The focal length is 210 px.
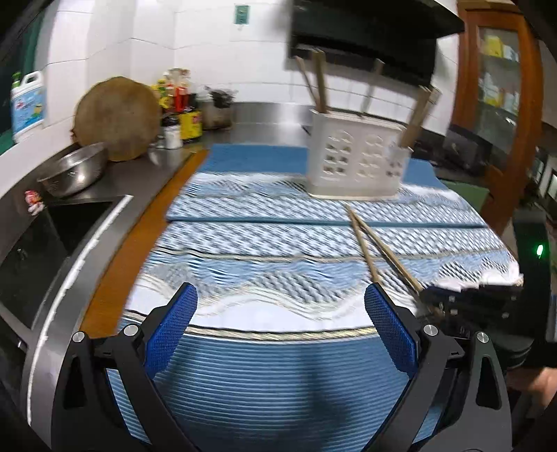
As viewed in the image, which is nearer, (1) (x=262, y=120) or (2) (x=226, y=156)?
(2) (x=226, y=156)

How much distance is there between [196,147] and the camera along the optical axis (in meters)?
0.659

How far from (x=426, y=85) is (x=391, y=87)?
0.252m

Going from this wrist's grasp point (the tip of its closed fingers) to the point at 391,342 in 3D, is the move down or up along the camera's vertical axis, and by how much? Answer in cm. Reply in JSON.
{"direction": "down", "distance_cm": 1.8}

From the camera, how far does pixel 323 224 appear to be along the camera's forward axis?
309 mm

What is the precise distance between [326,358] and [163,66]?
121.9cm

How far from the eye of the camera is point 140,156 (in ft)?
1.984

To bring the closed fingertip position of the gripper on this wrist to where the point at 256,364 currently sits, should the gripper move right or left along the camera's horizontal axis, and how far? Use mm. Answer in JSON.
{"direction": "left", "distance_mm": 20}

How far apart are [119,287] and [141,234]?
3.93 inches

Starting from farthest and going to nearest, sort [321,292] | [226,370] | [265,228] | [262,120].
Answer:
[262,120]
[265,228]
[321,292]
[226,370]

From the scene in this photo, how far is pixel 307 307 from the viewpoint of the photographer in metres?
0.199

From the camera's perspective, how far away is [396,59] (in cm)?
79.5

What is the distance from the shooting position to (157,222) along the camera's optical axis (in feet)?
0.971

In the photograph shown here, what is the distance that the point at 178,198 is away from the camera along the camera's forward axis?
0.337 meters

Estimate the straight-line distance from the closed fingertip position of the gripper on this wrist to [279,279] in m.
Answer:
0.098

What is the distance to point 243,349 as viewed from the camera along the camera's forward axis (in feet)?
0.524

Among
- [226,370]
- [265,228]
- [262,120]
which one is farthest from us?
[262,120]

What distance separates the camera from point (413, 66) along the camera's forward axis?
81.0 cm

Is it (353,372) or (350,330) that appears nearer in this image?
(353,372)

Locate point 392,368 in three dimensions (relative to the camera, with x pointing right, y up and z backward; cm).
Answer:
(10.1, -12.9, -14.3)

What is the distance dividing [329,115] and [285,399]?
34.6 cm

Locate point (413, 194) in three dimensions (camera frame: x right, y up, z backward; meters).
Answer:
(0.297, 0.069, -0.415)

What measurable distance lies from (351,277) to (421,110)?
27.4 cm

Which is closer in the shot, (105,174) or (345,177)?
(345,177)

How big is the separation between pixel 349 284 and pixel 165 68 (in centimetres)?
118.8

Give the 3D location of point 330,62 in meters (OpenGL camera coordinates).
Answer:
(0.263, 0.857, -0.873)

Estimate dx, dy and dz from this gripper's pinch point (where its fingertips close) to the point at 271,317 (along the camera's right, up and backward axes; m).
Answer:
(-0.009, -0.052, -0.058)
